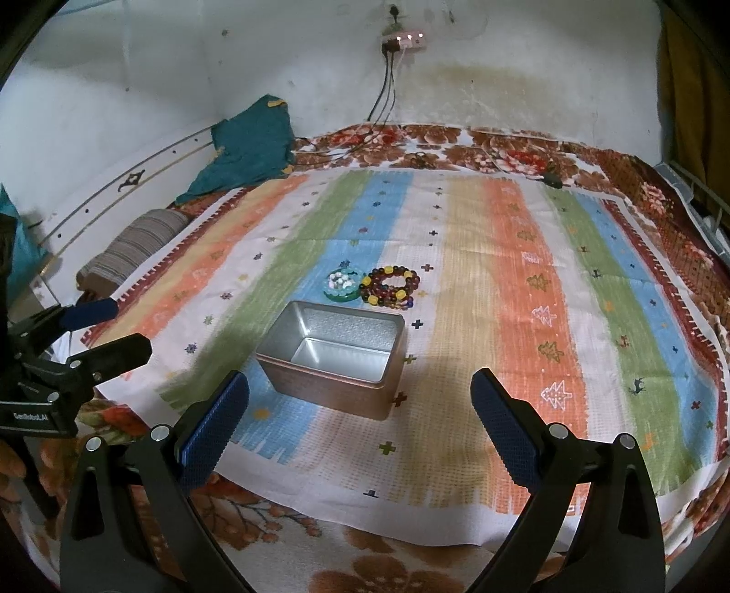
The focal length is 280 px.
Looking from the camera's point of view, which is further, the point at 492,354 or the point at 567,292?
the point at 567,292

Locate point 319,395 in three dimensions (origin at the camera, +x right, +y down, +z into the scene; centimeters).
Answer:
(-4.7, 10.1, 27.8)

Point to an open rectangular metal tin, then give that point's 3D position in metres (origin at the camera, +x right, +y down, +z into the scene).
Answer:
(337,356), at (-0.033, 0.073, 0.345)

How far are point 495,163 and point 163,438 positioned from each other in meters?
0.96

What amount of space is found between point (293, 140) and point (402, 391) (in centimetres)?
115.9

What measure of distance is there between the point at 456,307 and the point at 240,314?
0.33m

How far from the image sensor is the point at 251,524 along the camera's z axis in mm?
158

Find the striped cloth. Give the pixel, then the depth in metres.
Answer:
[502,319], 0.354 metres

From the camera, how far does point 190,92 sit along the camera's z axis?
890mm

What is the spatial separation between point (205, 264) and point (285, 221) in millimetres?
215

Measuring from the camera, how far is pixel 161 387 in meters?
0.31

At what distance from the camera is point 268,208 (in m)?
0.71

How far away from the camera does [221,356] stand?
1.174ft

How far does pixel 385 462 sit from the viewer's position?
0.23m

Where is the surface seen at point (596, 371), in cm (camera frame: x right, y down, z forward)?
(29.9, 9.4, 26.1)

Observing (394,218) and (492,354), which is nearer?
(492,354)

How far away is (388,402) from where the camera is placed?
266 millimetres

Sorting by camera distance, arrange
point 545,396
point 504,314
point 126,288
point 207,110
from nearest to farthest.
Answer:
1. point 545,396
2. point 504,314
3. point 126,288
4. point 207,110

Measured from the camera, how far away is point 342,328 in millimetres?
342
